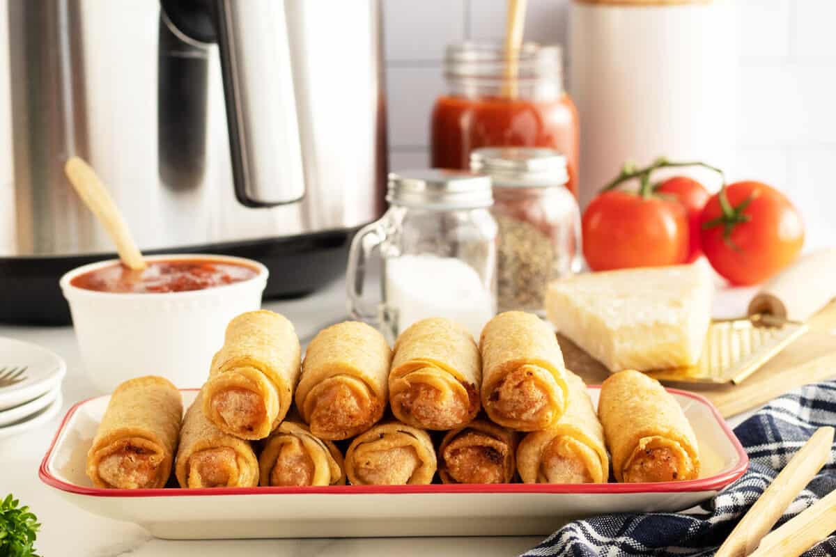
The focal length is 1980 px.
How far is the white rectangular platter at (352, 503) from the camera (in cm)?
82.9
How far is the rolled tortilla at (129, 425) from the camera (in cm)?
83.4
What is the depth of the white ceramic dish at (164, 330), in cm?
97.7
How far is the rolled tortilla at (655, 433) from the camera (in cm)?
84.0
